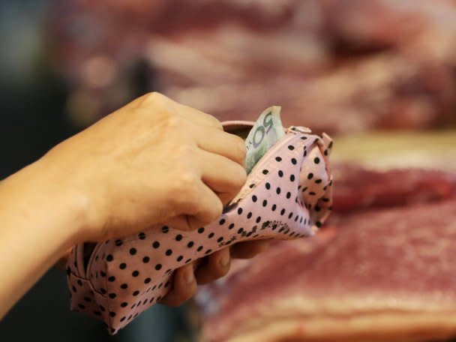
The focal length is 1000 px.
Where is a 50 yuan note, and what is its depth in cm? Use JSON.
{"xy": [263, 136], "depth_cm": 62.0}
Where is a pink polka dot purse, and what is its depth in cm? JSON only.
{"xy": [244, 218], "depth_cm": 59.5}
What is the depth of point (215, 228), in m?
0.59
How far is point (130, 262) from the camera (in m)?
0.57
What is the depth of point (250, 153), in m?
0.61
